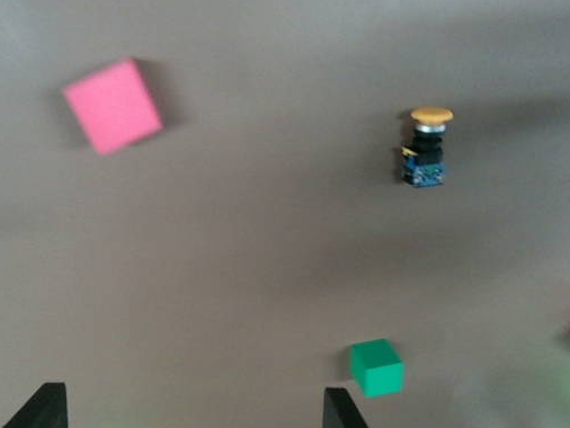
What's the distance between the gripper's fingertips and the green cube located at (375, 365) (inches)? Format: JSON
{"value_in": 17.6}
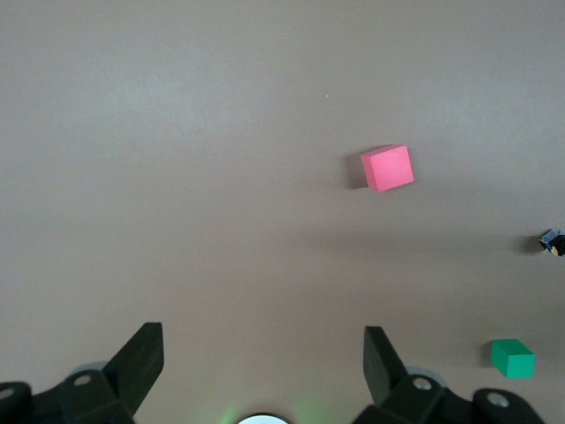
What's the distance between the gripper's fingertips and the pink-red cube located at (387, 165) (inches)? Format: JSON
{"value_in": 17.1}
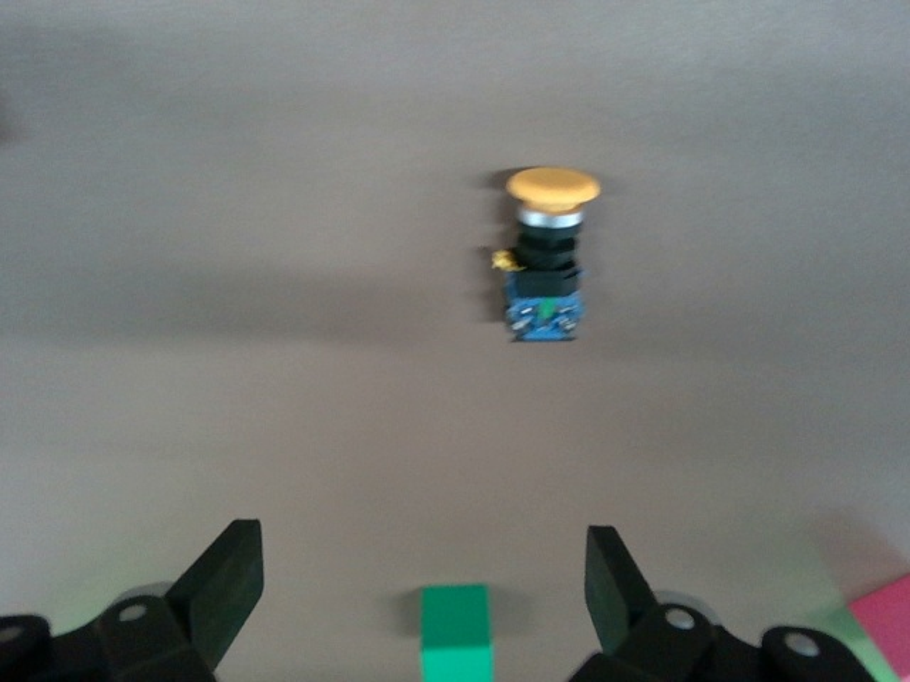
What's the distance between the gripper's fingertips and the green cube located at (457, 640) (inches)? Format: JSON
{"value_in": 9.9}
